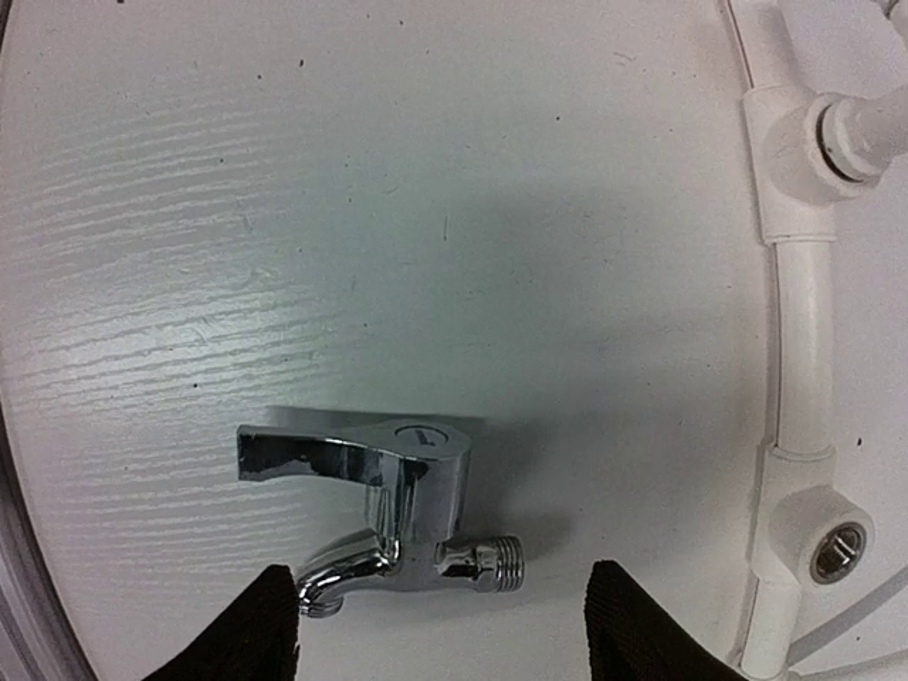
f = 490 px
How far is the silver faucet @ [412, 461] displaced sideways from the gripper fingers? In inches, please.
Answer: Best guess: 0.4 inches left.
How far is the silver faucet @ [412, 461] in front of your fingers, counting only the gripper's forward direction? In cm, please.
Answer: 4.1 centimetres forward.
